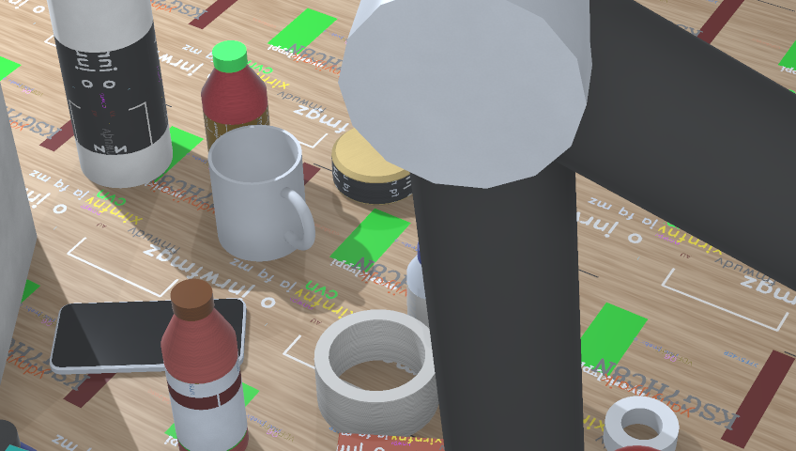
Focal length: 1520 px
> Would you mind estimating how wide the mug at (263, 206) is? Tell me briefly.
Maybe 0.08 m.
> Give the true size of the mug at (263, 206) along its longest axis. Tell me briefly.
Looks like 0.12 m.
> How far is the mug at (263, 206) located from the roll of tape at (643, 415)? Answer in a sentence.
I'd say 0.36 m.
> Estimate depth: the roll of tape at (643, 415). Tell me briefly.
1.19 m from the camera.
